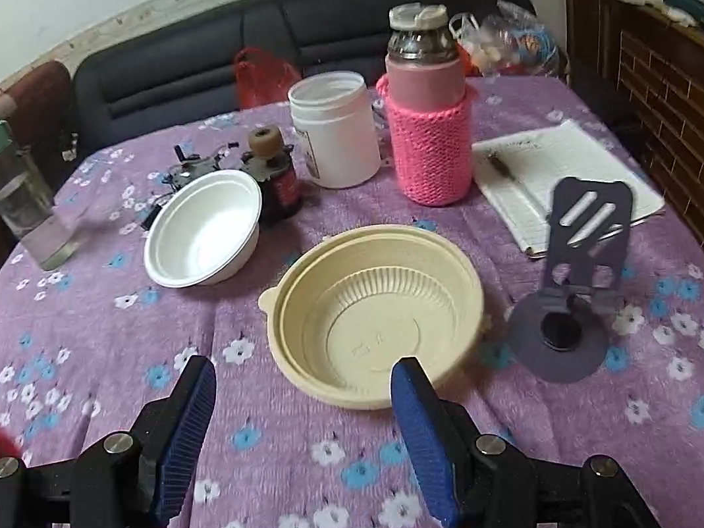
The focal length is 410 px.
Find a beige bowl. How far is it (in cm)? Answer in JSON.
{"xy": [375, 296], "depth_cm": 32.5}
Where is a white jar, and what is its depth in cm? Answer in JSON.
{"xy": [331, 112], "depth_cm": 37.6}
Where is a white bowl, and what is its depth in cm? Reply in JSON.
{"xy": [203, 236], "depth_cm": 41.3}
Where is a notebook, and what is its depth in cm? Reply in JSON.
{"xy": [539, 156], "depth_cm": 38.7}
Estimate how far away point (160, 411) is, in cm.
9.0
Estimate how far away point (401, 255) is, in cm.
31.0
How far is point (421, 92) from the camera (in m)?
0.303
